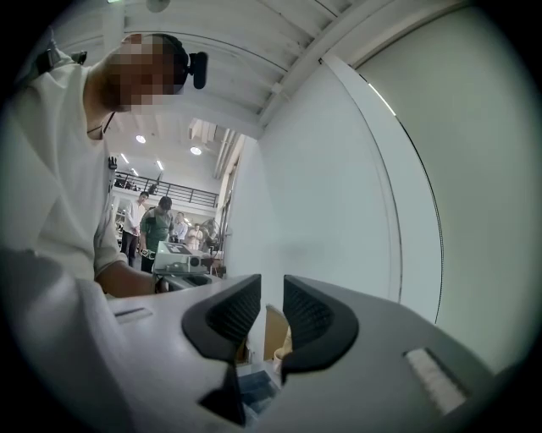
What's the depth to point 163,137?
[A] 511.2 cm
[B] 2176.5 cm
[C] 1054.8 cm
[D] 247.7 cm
A
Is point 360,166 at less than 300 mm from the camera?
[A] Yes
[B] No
B
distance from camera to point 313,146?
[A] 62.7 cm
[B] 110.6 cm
A
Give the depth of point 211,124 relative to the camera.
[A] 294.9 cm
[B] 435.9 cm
B
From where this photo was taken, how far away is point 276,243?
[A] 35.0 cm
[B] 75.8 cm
B
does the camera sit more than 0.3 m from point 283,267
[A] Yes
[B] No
A
